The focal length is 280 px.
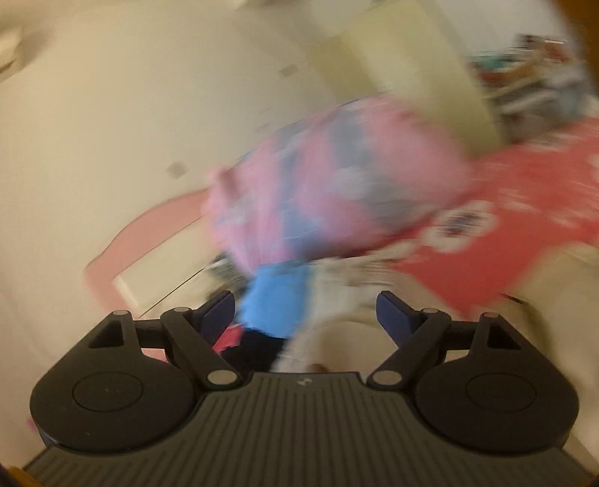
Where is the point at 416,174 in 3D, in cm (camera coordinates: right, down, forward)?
(33.8, -18.5, 78.7)

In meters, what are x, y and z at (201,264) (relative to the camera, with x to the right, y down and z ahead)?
(-0.457, 0.128, 1.173)

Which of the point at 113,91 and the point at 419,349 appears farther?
the point at 113,91

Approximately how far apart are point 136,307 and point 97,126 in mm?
933

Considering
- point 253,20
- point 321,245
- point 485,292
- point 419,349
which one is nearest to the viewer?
point 419,349

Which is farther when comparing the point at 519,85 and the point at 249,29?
the point at 249,29

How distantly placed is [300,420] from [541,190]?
2.306ft

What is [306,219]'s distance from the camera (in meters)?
0.888

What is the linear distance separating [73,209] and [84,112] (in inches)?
21.51

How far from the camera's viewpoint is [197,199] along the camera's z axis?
1.260 m

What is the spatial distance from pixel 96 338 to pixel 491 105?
2.096 meters

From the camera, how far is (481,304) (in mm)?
378

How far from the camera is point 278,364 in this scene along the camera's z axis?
0.516 m

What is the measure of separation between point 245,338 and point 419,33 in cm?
205.1

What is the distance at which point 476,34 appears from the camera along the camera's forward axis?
1.351 m

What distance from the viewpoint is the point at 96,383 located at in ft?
0.143

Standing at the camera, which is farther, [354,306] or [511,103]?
[511,103]

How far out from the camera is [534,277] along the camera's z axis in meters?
0.313

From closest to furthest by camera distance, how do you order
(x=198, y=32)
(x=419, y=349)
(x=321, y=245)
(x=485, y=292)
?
(x=419, y=349), (x=485, y=292), (x=321, y=245), (x=198, y=32)

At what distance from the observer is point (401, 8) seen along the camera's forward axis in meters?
1.368

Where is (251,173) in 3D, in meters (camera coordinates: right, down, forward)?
(-0.192, -0.222, 0.969)

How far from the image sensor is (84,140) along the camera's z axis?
1.005 metres

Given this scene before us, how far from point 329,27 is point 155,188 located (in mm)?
1757
